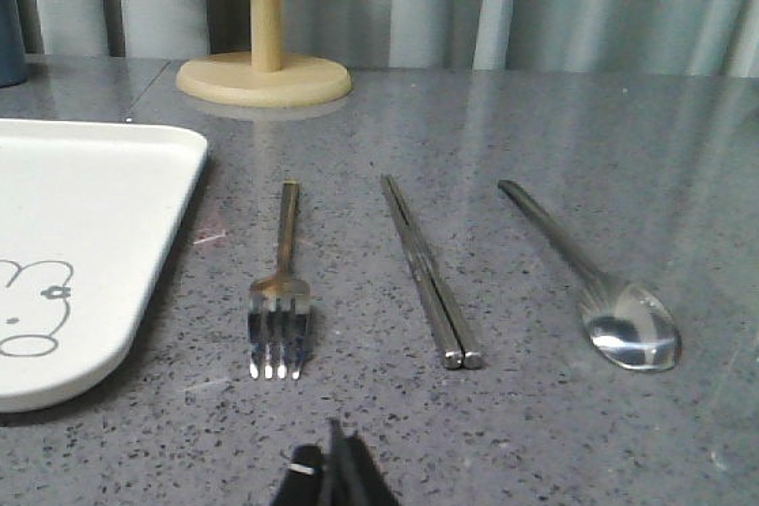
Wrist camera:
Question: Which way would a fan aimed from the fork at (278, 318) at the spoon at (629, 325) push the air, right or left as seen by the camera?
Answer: Right

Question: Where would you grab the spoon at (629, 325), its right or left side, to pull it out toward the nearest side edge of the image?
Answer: Right

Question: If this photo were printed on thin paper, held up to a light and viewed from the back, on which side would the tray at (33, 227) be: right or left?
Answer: Right

